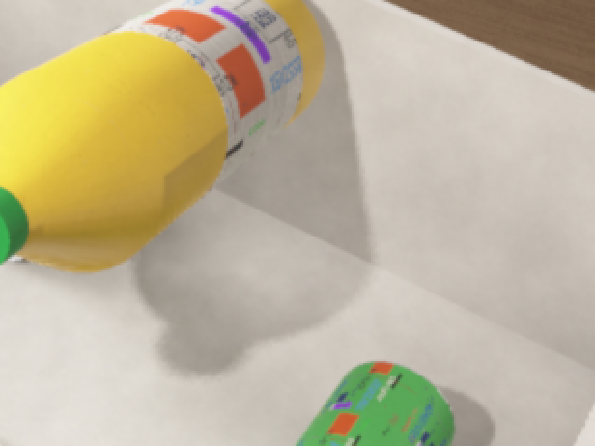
<question>How far from the camera would you say the surface at (6, 74) is (inches)?</question>
<answer>38.2 in</answer>
<question>Give me the direct distance from the surface at (439, 445) to the bottle located at (132, 128). In inches, please.</question>
<answer>9.9 in</answer>
<question>How far would I have to move to get from the surface at (545, 354) to the surface at (165, 284) in a straight line (inches)?</question>
<answer>9.0 in</answer>
<question>In this picture, how far from the camera is the bottle located at (132, 128) (inches)?</question>
<answer>23.4 in</answer>
<question>Am I right that the surface at (545, 354) is closer to the camera than the surface at (439, 445), or not? (yes/no)</question>
<answer>No</answer>
